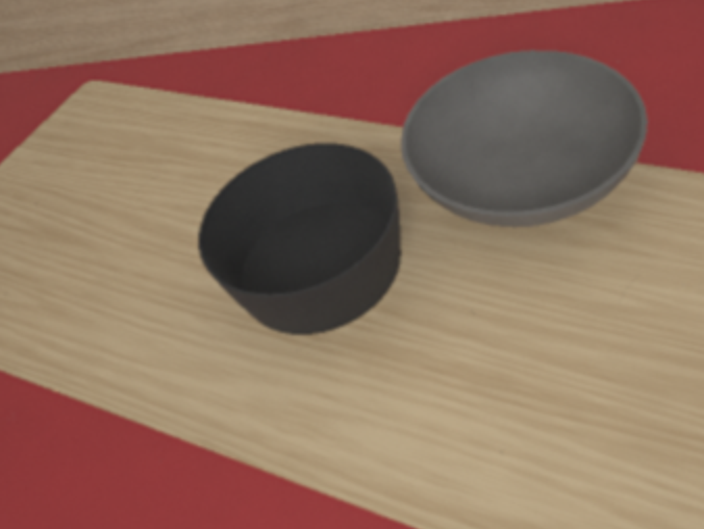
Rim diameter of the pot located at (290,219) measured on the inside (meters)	0.106
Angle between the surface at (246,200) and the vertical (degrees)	9
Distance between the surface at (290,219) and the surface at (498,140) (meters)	0.137
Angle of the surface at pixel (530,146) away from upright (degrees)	90
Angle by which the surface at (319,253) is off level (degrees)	0
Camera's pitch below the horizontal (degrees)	48
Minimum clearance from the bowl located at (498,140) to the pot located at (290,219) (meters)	0.011
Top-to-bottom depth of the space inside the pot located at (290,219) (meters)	0.042
